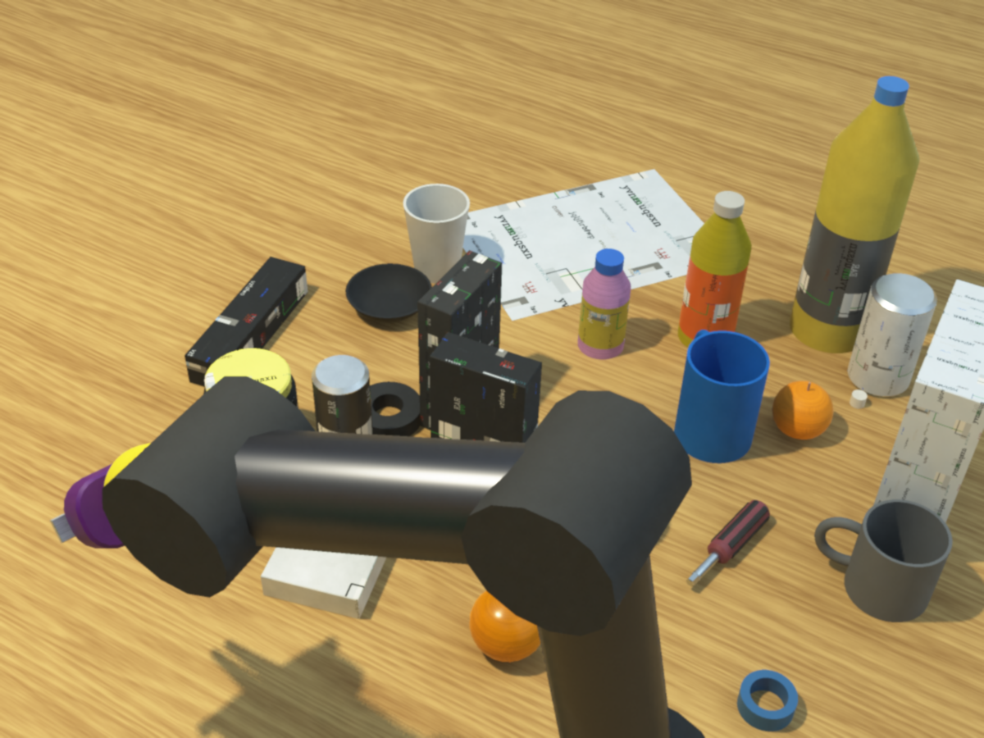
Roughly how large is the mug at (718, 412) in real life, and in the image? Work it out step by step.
Real size: about 13.2 cm
Edges: (710, 462), (732, 332)
Size in the image = sqrt((732 - 710)^2 + (462 - 332)^2) = 132 px
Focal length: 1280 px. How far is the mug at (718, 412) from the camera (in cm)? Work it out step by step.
Depth = focal length * real size / size in the image = 1280 * 13.2 / 132 = 128.0 cm
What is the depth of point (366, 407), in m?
1.192
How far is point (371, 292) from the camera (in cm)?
146.4
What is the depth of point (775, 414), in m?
1.298
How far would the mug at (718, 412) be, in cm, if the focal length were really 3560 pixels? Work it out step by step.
Depth = focal length * real size / size in the image = 3560 * 13.2 / 132 = 356.0 cm
